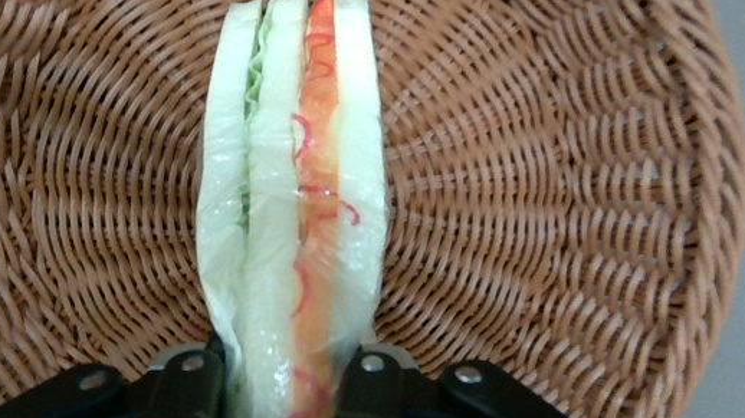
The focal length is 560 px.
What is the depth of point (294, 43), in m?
0.158
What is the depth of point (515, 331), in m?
0.229
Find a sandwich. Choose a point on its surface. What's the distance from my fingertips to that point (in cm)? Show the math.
Where the fingertips would meet: pixel (291, 321), depth: about 16.3 cm
Sandwich: pixel (295, 250), depth: about 13.3 cm
Ahead = object depth - fingertip depth = 13.3 - 16.3 = -3.0 cm
Right of the fingertips: about 0.3 cm
Down from the fingertips: about -2.7 cm
Total distance = sqrt(ahead^2 + right^2 + down^2) = sqrt((-3.0)^2 + 0.3^2 + (-2.7)^2) = 4.0 cm
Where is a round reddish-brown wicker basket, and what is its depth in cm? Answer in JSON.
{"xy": [28, 121], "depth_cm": 21.8}
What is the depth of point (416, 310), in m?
0.226
